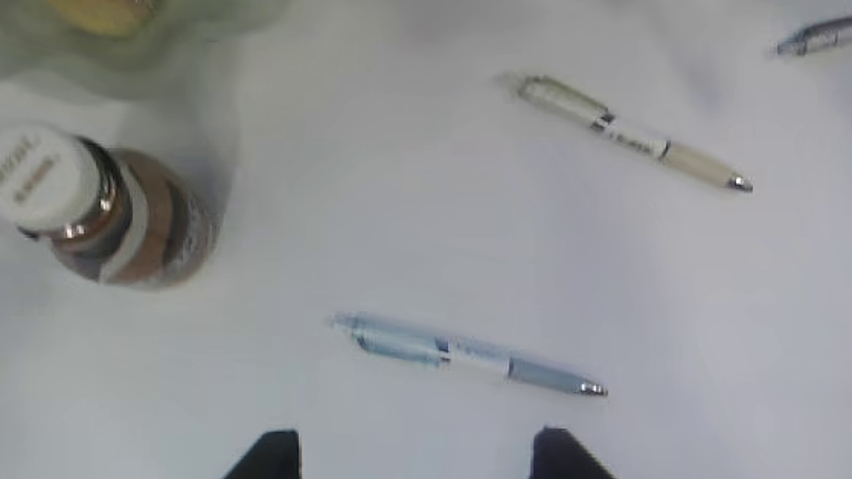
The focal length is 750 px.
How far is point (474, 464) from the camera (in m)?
0.39
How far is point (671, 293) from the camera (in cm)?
41.1
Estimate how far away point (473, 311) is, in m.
0.40
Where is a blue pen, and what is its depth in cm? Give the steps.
Position in the image: (471, 359)
Opposite edges: (331, 324), (607, 390)
Span in the image = √((607 − 331)² + (390 − 324)²) = 284 px
Physical span ≈ 15.0 cm
Depth = focal length × physical span ÷ span in the image = 750 × 15.0 ÷ 284 = 39.6 cm
